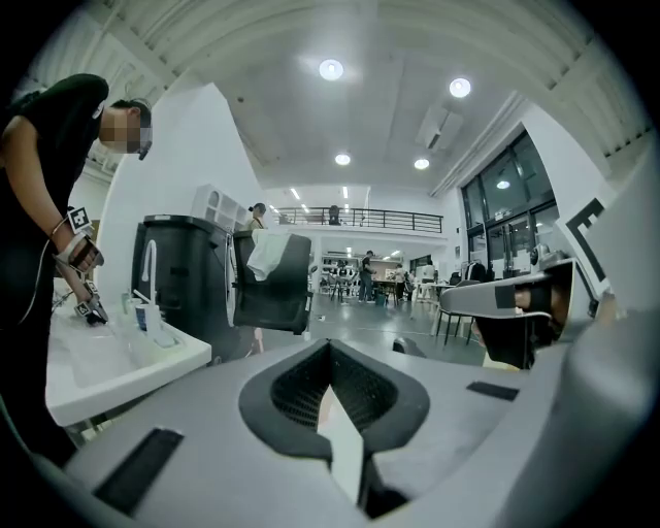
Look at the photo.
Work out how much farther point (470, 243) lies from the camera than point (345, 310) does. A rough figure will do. It's 0.9 m deeper.
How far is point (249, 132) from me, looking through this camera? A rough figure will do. That's 4.1 m.
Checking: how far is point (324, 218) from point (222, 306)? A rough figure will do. Around 5.8 m.
